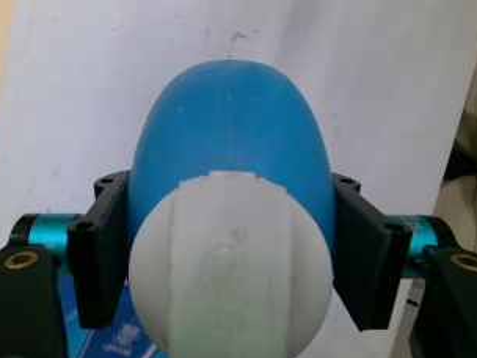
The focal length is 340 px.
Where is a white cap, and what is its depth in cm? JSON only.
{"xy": [231, 270], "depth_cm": 5.7}
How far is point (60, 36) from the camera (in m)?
0.384
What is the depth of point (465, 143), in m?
0.504
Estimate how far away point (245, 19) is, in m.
0.361
